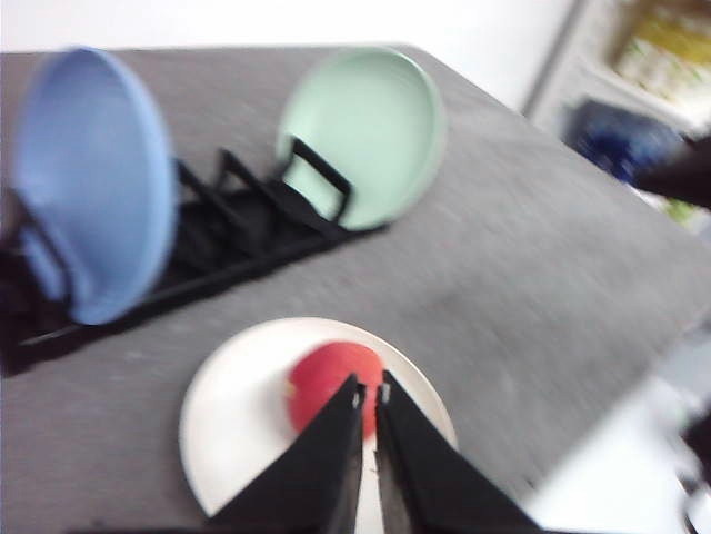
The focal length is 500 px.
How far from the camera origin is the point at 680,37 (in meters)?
1.418

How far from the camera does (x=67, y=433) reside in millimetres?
347

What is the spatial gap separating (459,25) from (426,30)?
11.5 centimetres

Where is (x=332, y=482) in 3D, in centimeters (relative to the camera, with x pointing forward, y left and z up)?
(7.9, 0.6, -3.4)

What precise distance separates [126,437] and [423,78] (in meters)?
0.429

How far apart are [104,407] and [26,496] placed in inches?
2.82

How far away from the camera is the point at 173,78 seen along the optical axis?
0.748 metres

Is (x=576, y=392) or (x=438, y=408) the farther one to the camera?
(x=576, y=392)

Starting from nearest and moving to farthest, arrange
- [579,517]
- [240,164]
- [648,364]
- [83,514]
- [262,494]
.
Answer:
[262,494] < [83,514] < [579,517] < [240,164] < [648,364]

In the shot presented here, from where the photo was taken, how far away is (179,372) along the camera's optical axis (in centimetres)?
40.4

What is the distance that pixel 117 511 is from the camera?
0.322 metres

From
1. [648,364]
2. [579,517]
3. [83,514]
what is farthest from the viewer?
[648,364]

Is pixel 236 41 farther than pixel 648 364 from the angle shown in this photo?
Yes

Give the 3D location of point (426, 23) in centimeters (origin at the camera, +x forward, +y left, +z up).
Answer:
(120.2, -13.3, 57.4)

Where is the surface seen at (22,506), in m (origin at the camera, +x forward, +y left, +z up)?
(0.308, 0.213, -0.148)

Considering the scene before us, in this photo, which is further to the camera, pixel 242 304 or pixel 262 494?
pixel 242 304

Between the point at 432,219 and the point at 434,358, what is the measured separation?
0.232 m

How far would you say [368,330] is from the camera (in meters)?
0.492

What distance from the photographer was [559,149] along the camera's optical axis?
3.131ft

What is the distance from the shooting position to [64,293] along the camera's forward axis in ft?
1.211

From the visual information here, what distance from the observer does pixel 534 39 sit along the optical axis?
59.61 inches

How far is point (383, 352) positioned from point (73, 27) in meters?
0.621

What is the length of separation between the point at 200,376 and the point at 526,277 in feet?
1.354
